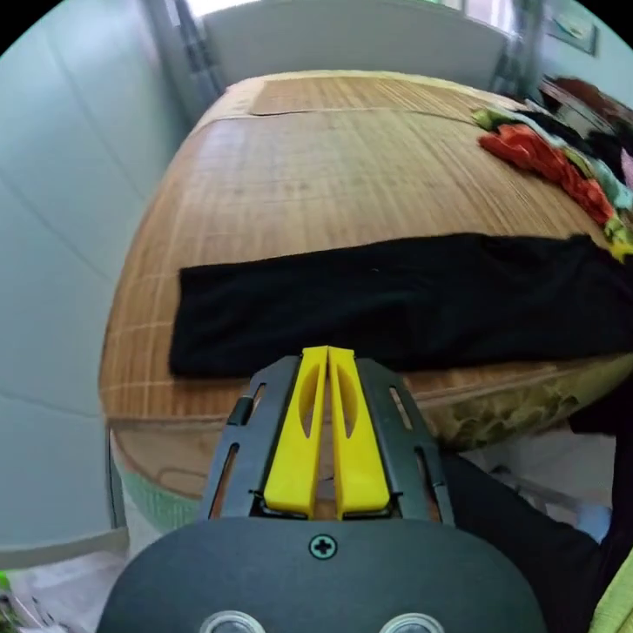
lens-to-spot at (231,303) distance	27.2 centimeters
the spot at (460,370)–the spot at (439,230) distance	21.8 centimeters
the spot at (431,380) depth estimate	22.8 centimeters
nearer the camera, the spot at (460,370) or the spot at (389,287)	the spot at (460,370)
depth at the spot at (453,152)	47.3 centimeters
